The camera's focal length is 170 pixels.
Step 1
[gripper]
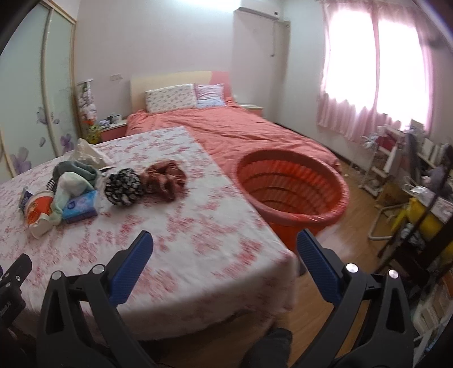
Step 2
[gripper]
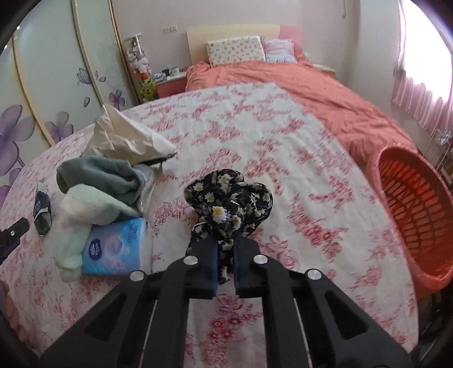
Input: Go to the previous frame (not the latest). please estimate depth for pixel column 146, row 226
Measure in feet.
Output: 0.7 feet
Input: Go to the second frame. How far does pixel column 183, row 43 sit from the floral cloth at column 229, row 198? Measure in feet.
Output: 8.0 feet
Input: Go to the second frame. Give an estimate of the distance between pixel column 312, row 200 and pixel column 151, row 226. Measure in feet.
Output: 0.5 feet
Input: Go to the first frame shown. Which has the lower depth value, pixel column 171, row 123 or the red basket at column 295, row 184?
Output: the red basket at column 295, row 184
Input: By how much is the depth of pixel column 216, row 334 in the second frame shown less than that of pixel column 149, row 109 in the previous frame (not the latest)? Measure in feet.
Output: 6.1 feet
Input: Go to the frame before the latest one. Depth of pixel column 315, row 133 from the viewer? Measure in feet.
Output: 8.3 feet
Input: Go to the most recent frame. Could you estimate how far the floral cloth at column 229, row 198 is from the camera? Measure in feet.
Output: 0.4 feet
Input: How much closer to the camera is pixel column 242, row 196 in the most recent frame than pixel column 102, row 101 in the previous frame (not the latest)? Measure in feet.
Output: 5.5 feet
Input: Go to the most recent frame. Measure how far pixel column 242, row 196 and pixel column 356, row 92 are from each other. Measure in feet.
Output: 10.9 feet
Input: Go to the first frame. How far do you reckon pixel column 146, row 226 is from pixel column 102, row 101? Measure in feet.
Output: 8.5 feet
